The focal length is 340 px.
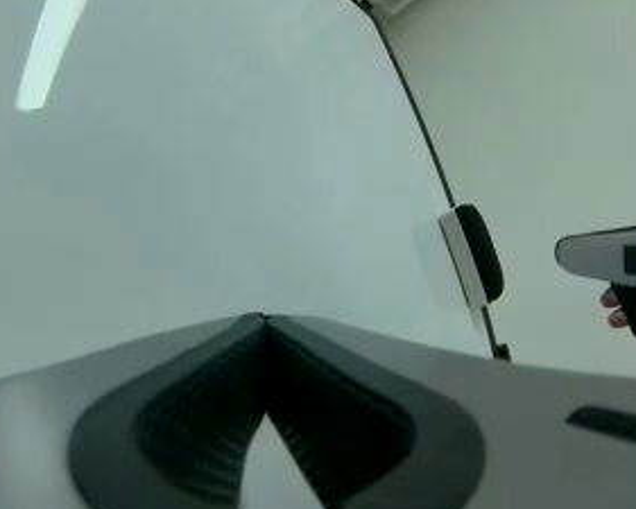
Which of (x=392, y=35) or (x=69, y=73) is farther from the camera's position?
(x=392, y=35)

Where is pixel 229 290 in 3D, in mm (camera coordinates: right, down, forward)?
(-41, 18, 160)

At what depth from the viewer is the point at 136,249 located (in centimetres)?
12.7

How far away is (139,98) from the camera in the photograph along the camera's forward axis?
14.0 centimetres

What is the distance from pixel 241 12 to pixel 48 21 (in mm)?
167

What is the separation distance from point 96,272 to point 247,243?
78mm

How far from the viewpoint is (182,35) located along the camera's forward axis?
170 mm

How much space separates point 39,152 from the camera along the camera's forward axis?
100 millimetres

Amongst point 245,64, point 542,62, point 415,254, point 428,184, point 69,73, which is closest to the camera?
point 69,73

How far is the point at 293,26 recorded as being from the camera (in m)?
0.29

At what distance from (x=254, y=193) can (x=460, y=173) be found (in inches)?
51.28

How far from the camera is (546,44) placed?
1.07 m

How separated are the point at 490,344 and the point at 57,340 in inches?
18.06

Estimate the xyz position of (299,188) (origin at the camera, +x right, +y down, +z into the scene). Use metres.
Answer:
(-0.011, -0.043, 0.221)

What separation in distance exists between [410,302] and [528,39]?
1.43 metres

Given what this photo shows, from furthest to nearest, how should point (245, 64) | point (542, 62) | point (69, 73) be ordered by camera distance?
point (542, 62) > point (245, 64) > point (69, 73)

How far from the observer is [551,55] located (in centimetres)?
106.4

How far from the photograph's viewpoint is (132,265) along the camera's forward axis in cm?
12.5

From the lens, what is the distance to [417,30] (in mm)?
1441

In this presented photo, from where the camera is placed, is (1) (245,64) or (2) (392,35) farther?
(2) (392,35)

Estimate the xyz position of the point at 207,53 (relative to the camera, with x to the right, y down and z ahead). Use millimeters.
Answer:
(-70, -127, 183)

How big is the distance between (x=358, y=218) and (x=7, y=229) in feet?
0.74

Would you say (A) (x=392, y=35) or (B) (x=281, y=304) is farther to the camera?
(A) (x=392, y=35)
